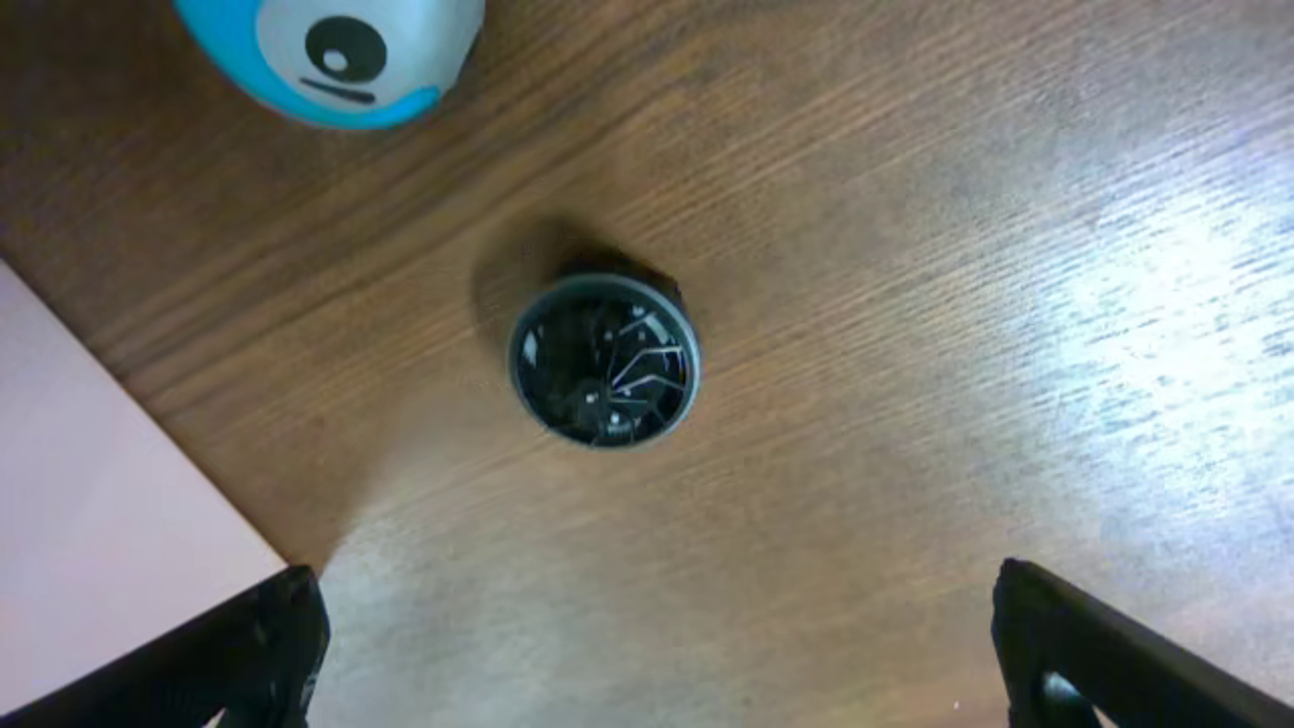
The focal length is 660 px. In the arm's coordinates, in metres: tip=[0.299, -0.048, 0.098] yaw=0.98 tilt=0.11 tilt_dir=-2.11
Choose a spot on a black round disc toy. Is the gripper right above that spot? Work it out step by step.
Black round disc toy: pixel (603, 352)
Spot straight below the gripper: (679, 358)
Offset right in the picture ~ -0.020 m
Offset up in the picture ~ 0.001 m
Picture right, in the arm's axes = (cos(yaw), sin(yaw)) = (cos(0.98), sin(0.98)) = (0.557, 0.830)
Picture up, in the arm's axes = (-sin(yaw), cos(yaw)) = (-0.830, 0.557)
Move = offset right * picture right + offset up * picture up = -0.020 * (0.557, 0.830) + 0.001 * (-0.830, 0.557) = (-0.012, -0.016) m
Target = tip + move = (0.299, -0.048) + (-0.012, -0.016) = (0.287, -0.064) m
Distance to move = sqrt((-0.012)**2 + (-0.016)**2) = 0.02000 m
Lined up (within 0.02 m)? 0.02000 >= 0.02, so no
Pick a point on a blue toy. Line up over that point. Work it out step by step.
Blue toy: pixel (344, 61)
Spot straight below the gripper: (679, 358)
Offset right in the picture ~ -0.062 m
Offset up in the picture ~ 0.071 m
Picture right, in the arm's axes = (cos(yaw), sin(yaw)) = (cos(0.98), sin(0.98)) = (0.557, 0.830)
Picture up, in the arm's axes = (-sin(yaw), cos(yaw)) = (-0.830, 0.557)
Move = offset right * picture right + offset up * picture up = -0.062 * (0.557, 0.830) + 0.071 * (-0.830, 0.557) = (-0.093, -0.012) m
Target = tip + move = (0.299, -0.048) + (-0.093, -0.012) = (0.206, -0.060) m
Distance to move = sqrt((-0.093)**2 + (-0.012)**2) = 0.094 m
Lined up before moving (within 0.02 m)? 0.094 >= 0.02, so no
